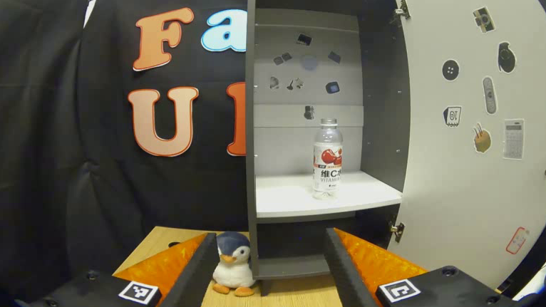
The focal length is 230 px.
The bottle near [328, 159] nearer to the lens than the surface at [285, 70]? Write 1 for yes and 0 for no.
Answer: 1
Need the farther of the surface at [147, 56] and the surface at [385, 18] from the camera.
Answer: the surface at [147, 56]
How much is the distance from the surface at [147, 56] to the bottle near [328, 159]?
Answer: approx. 89 centimetres
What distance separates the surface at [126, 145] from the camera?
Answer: approx. 89 centimetres
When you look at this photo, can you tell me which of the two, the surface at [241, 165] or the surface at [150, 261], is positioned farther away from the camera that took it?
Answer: the surface at [241, 165]
